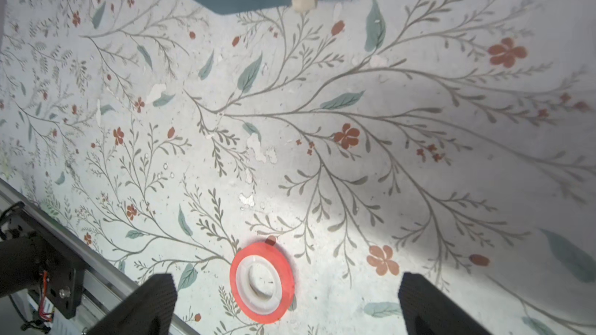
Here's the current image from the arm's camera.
Prompt: What is the distance that the fingertips are from the red tape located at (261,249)?
Response: 3.7 inches from the fingertips.

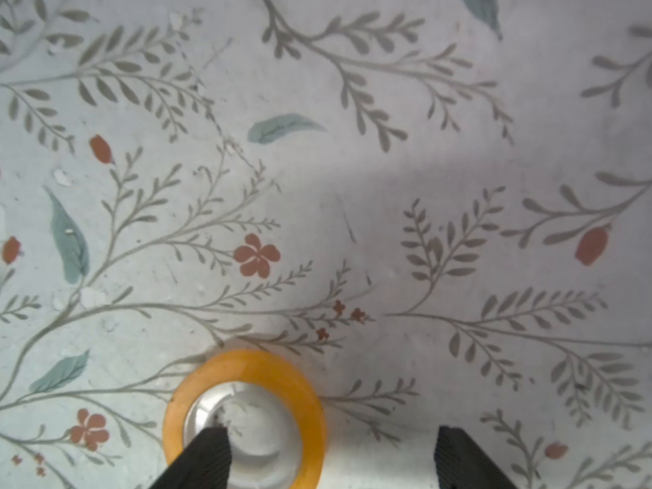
Prompt: What is the distance that the fingertips are from the yellow-orange tape?
Response: 1.4 inches from the fingertips.

